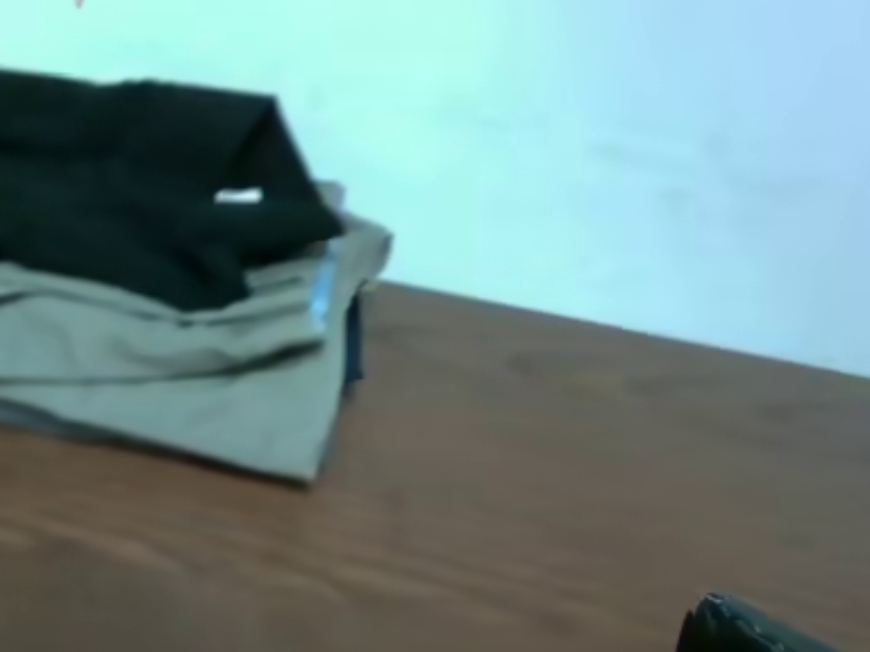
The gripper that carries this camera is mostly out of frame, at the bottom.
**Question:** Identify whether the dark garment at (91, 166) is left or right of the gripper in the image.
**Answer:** left

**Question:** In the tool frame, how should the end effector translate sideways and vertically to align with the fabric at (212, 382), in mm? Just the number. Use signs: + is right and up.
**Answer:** [-60, -88]

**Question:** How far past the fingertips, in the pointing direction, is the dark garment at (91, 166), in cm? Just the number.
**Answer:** 38.1

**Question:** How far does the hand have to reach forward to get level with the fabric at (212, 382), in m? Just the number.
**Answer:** 0.249

